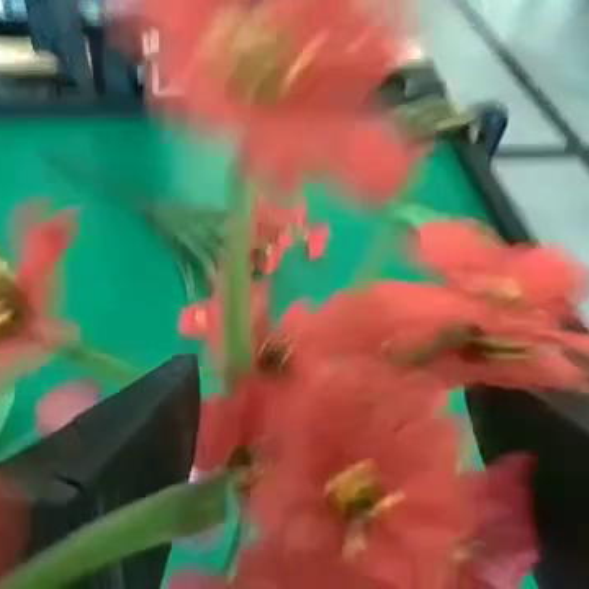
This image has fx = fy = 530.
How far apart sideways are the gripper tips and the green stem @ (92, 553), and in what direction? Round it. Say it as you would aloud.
Left by three centimetres.

